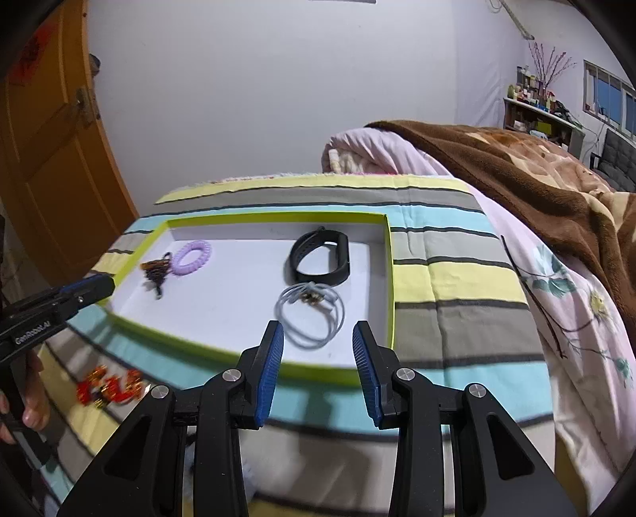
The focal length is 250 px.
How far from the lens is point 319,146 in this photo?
1.244 meters

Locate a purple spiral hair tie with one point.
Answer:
(192,256)

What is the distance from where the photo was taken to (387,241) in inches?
8.05

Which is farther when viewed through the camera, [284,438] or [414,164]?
[414,164]

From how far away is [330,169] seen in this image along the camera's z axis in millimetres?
691

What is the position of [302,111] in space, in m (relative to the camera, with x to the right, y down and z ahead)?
(-0.071, -0.805, 1.086)

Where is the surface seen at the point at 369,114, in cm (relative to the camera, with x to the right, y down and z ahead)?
(30.5, -87.2, 117.8)

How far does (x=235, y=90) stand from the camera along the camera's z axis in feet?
2.993

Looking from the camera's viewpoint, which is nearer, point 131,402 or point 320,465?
point 320,465

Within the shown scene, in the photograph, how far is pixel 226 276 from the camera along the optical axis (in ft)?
0.756

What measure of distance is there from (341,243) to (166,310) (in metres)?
0.181

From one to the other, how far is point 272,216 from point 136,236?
0.273 meters

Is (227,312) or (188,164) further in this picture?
(188,164)

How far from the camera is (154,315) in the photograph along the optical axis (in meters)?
0.201

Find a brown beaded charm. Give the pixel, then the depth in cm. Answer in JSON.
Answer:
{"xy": [157, 268], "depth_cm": 22.3}

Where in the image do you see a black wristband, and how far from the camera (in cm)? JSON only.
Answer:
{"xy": [322, 258], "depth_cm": 23.2}

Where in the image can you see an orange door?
[51,159]

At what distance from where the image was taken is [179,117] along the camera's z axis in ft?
2.979

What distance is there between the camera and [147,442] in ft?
0.141

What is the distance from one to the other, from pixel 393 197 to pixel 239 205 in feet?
0.709

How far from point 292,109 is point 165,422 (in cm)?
132.8

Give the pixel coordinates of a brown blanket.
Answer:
(536, 175)
